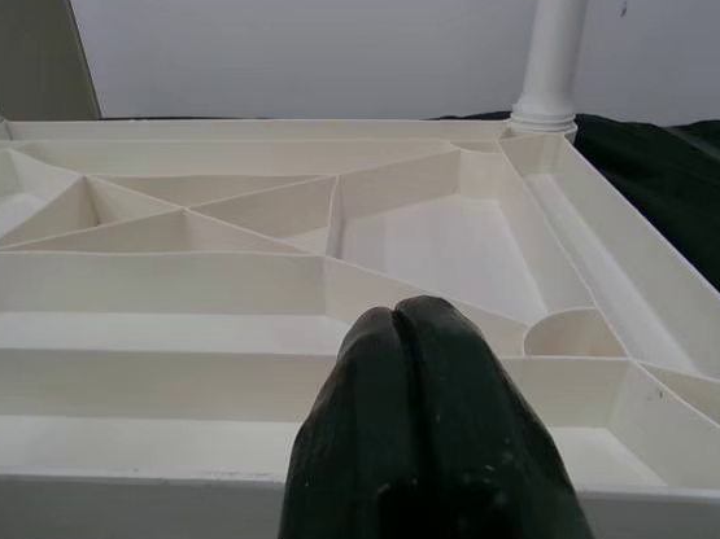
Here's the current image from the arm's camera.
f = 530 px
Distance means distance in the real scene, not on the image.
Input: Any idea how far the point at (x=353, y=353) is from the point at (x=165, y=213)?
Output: Roughly 200 mm in a straight line.
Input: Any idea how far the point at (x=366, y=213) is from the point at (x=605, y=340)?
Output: Roughly 167 mm in a straight line.
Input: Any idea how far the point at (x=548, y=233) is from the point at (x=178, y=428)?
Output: Roughly 178 mm in a straight line.
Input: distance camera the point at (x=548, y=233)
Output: About 246 mm.
